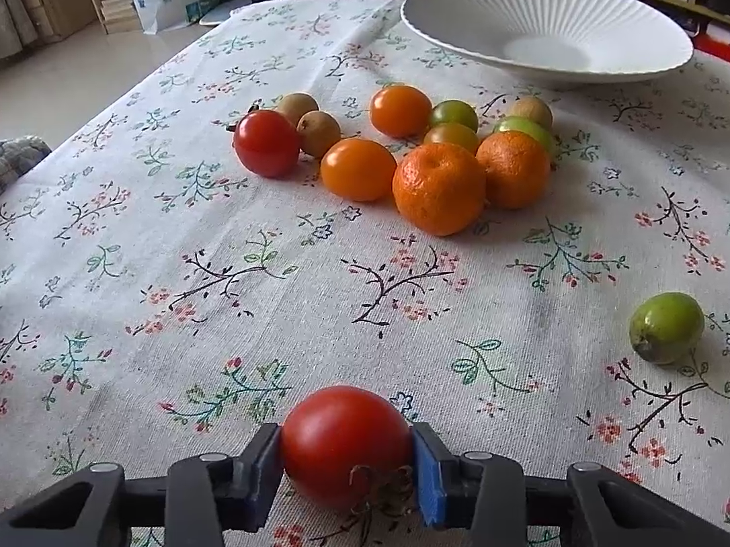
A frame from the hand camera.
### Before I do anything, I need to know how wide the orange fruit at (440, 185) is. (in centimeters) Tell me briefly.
Best guess: 3.9cm.

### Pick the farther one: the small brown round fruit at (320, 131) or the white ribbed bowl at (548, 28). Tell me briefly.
It would be the white ribbed bowl.

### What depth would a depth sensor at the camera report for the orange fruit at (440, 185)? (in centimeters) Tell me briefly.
Approximately 19.6cm.

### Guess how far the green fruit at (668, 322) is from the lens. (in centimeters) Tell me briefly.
Around 15.5cm.

